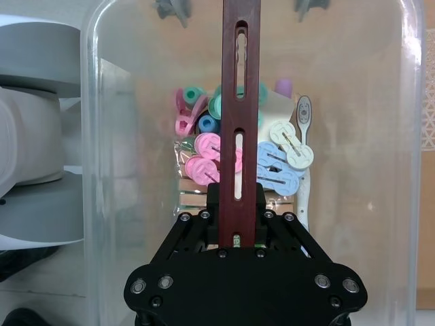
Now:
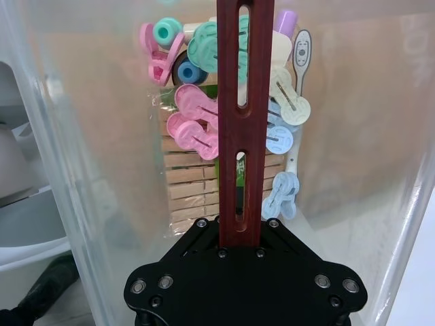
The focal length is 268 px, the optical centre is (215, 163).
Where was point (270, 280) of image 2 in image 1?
on the gripper
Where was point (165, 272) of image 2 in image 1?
on the gripper
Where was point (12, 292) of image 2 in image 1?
out of view
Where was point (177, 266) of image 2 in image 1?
on the gripper
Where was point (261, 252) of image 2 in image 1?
on the gripper
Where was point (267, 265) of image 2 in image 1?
on the gripper
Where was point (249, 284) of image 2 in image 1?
on the gripper
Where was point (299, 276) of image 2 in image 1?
on the gripper
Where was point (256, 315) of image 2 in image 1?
on the gripper
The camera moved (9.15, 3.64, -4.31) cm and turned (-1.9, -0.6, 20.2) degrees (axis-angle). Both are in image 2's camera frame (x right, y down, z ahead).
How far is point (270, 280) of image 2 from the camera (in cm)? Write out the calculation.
Same point in image 1: it moves with the camera, so can't triangulate
Depth: about 11.2 cm
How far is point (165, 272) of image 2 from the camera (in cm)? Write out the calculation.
Same point in image 1: it moves with the camera, so can't triangulate
Depth: about 11.6 cm
